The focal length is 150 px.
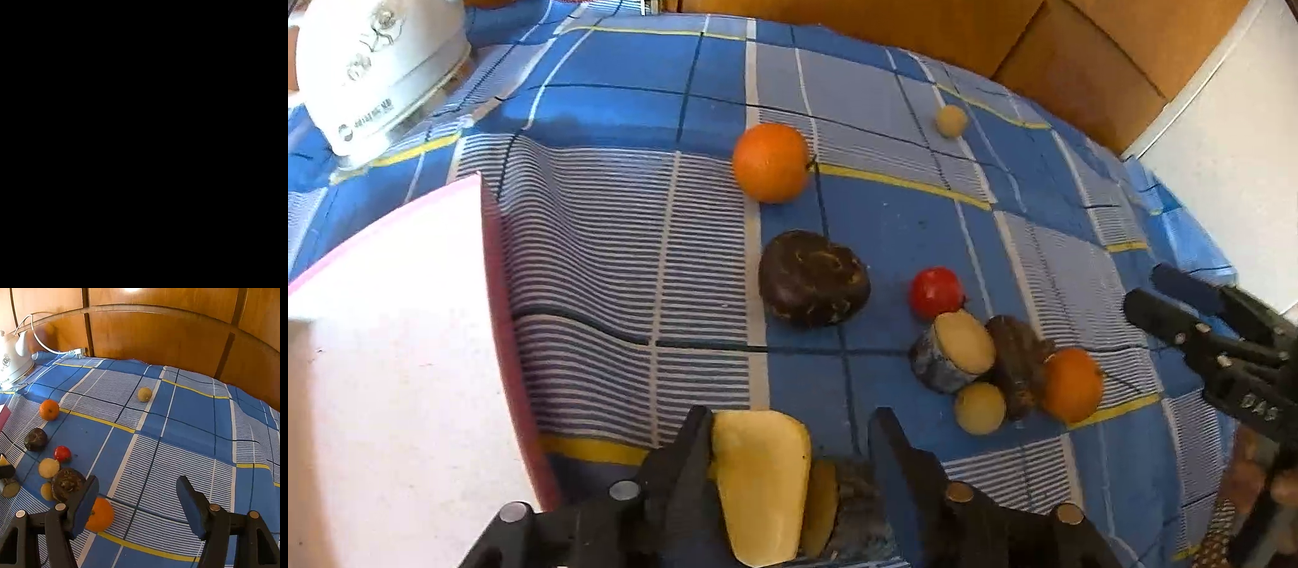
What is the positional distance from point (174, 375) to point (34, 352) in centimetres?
57.1

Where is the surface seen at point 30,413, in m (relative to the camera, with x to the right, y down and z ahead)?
(-0.233, -0.036, 0.249)

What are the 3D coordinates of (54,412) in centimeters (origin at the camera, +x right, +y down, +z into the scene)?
(-15.1, -3.0, 22.7)

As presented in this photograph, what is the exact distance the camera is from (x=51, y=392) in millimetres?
280

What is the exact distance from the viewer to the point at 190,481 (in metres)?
0.18

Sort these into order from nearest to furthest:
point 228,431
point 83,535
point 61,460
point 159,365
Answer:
1. point 83,535
2. point 61,460
3. point 228,431
4. point 159,365

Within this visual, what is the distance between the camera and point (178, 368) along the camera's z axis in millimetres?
377

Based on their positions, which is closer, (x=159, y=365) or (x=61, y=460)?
(x=61, y=460)

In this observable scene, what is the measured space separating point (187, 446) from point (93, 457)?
144mm

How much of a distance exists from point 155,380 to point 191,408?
105 mm

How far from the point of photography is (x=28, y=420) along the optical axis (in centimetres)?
23.8

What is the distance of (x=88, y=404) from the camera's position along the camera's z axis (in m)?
0.27

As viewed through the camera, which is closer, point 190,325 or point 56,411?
point 56,411

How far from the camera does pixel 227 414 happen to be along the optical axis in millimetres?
260

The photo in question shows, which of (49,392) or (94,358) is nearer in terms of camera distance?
(49,392)

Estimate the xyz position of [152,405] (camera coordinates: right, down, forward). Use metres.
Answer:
(0.023, -0.041, 0.268)

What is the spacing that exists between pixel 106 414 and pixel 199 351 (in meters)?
0.29

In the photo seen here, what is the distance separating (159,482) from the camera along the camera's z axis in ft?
0.60

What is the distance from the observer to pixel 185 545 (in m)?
0.13

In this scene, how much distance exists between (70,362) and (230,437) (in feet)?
1.49

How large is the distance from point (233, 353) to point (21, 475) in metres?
0.52

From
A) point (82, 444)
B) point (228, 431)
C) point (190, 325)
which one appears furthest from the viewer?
point (190, 325)

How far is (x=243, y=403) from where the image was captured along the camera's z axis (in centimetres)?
30.2
